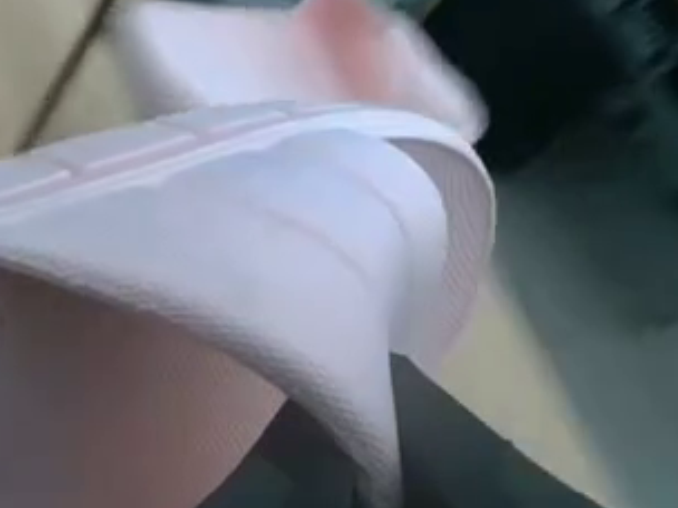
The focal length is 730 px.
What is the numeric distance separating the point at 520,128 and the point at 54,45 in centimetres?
213.5

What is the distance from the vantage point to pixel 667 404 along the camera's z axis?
2571 mm

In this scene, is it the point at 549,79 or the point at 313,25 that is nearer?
the point at 313,25

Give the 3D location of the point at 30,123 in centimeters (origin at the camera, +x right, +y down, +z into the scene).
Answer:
(-21.0, -8.9, 47.8)

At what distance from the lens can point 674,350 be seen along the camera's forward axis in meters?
2.795

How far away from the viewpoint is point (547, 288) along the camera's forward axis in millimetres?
2472

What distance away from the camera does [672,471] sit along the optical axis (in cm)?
238.0

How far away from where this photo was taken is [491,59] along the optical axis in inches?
97.90

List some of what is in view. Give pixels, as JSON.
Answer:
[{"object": "held slide", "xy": [253, 252]}]

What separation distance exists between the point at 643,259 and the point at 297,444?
3187 mm

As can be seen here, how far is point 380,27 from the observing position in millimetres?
409

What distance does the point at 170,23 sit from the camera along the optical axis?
0.340 m

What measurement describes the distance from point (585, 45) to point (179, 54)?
87.12 inches

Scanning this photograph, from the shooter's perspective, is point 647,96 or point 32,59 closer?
point 32,59

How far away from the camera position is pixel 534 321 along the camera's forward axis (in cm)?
232.8

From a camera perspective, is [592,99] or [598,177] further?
[598,177]

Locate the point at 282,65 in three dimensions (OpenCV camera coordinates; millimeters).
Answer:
(-30, -99, 379)

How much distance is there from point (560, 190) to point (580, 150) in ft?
1.058
